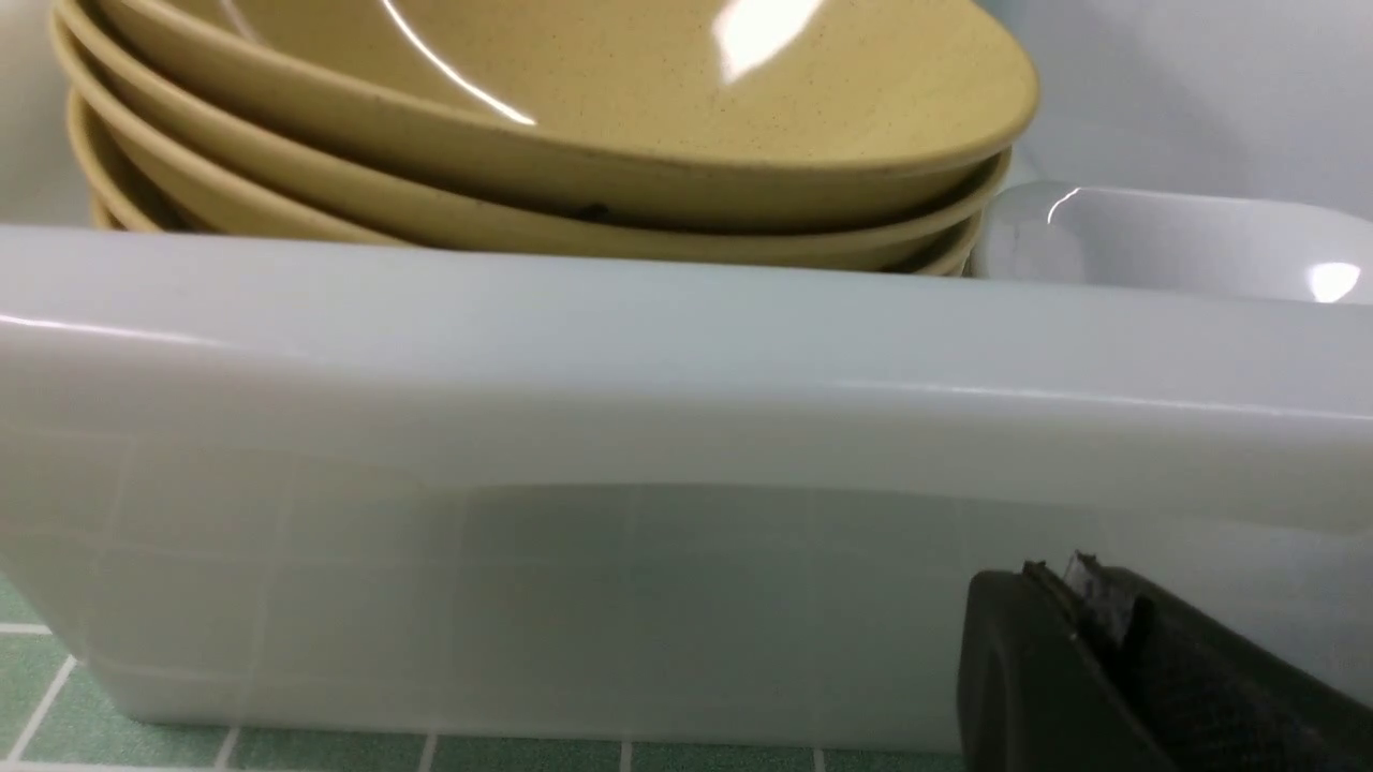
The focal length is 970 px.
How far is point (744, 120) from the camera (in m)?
0.294
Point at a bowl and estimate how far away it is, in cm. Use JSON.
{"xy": [755, 116], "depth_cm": 29.3}
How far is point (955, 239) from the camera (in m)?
0.209
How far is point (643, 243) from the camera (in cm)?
15.2
